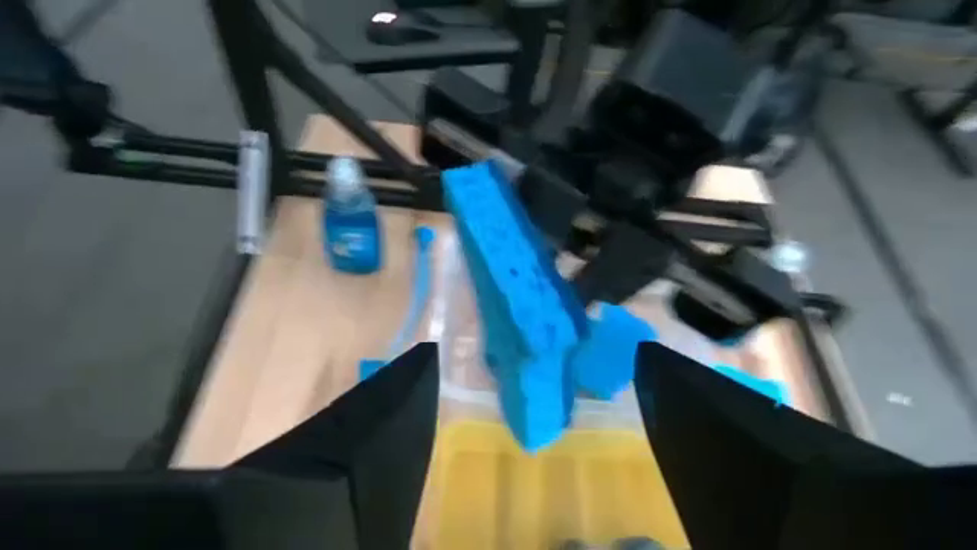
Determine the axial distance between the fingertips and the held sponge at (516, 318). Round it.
1 cm
